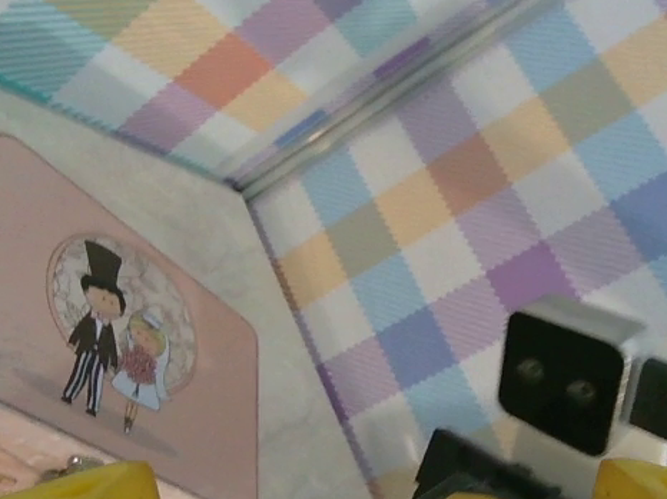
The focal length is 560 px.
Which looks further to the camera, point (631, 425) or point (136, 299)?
point (136, 299)

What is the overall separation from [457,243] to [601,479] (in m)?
0.69

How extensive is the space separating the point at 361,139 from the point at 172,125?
27.5cm

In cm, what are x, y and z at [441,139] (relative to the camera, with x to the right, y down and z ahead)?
(15.3, -15.5, 79.3)

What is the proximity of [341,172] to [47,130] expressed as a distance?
0.41m

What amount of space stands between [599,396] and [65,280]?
29.1cm

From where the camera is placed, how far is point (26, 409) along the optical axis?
26.8 centimetres

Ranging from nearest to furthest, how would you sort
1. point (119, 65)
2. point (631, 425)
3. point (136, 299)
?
point (631, 425), point (136, 299), point (119, 65)

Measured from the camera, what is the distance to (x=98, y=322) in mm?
338

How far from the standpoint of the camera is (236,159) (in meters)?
0.83

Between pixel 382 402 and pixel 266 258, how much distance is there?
0.858ft

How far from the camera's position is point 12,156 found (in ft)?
1.16

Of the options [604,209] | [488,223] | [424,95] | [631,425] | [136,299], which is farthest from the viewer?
[424,95]

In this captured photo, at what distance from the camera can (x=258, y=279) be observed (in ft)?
2.45

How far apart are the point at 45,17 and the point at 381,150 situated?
0.45 m

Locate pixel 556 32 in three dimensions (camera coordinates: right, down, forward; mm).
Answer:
(299, -291, 747)

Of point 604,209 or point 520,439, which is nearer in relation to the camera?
point 520,439

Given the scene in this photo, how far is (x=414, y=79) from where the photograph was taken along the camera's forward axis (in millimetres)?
796

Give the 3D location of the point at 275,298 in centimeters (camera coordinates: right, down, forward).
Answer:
(-7.7, 6.6, 76.2)

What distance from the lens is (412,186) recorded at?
80.0 centimetres

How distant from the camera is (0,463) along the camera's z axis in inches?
11.20

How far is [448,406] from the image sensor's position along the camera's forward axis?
72.9 cm

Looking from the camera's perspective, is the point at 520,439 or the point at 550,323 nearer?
the point at 550,323
